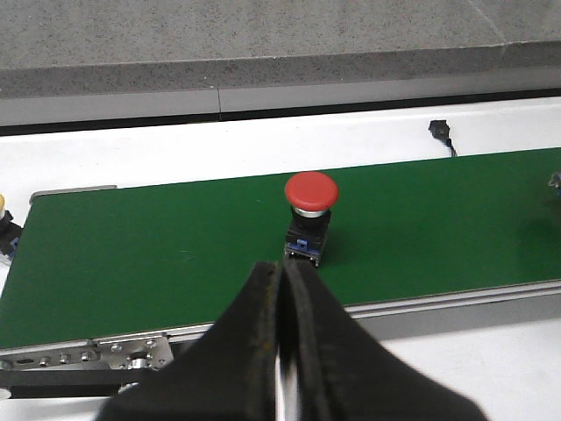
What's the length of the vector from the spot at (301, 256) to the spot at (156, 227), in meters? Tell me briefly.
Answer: distance from the spot at (301, 256) to the spot at (156, 227) is roughly 0.13 m
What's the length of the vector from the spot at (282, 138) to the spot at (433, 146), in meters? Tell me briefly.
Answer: distance from the spot at (282, 138) to the spot at (433, 146) is roughly 0.20 m
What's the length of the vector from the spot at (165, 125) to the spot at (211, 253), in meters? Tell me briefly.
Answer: distance from the spot at (165, 125) to the spot at (211, 253) is roughly 0.28 m
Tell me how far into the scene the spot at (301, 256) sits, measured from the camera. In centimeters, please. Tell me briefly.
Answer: The spot at (301, 256) appears at a camera distance of 34 cm.
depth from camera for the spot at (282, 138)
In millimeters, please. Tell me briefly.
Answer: The depth of the spot at (282, 138) is 569 mm.
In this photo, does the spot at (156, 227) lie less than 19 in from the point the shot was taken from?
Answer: Yes.
